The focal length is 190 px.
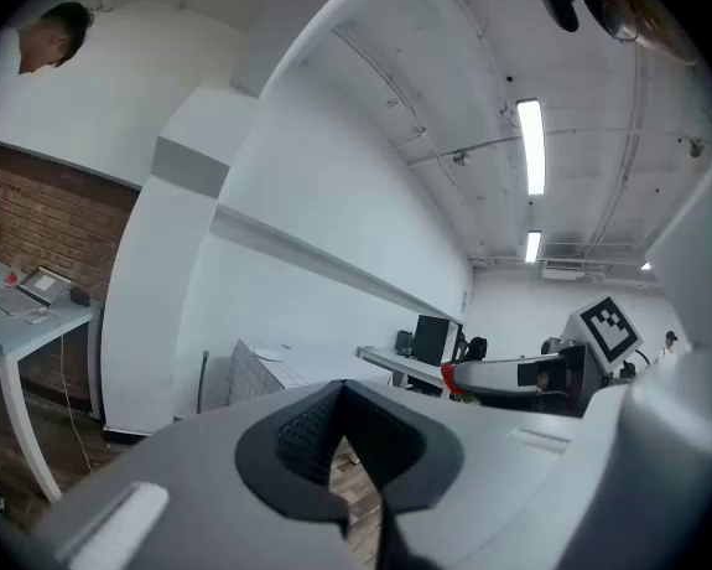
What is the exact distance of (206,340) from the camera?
91.3 centimetres

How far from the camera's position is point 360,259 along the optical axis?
5.339 ft

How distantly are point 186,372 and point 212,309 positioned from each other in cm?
43.5

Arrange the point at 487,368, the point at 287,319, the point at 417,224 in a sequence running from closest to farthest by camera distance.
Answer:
1. the point at 487,368
2. the point at 287,319
3. the point at 417,224

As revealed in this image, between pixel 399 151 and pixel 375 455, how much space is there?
8.798 ft

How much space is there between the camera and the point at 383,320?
7.002 ft

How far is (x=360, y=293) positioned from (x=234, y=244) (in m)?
1.197

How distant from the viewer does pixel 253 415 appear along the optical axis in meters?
0.063

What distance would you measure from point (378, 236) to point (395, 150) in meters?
1.214

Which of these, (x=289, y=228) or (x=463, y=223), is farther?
(x=463, y=223)

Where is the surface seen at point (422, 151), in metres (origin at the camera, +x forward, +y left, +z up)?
(1.949, -0.819, 1.611)

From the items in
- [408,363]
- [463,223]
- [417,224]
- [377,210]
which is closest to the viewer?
[408,363]

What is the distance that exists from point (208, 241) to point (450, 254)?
3.596 metres

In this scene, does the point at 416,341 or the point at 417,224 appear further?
the point at 417,224

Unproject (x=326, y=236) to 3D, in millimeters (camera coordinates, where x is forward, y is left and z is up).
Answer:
(1357, 219, 366)

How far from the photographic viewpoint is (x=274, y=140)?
3.307 feet

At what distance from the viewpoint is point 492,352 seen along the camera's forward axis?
13.205ft

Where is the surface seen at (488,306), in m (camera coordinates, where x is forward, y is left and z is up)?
(4.422, -3.534, -0.551)

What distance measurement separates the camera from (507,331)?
3.948 m

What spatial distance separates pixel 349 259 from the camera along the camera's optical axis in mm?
1533

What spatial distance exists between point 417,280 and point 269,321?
1.885 metres

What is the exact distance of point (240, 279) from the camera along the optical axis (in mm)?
1067

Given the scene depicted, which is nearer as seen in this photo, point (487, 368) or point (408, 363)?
point (487, 368)
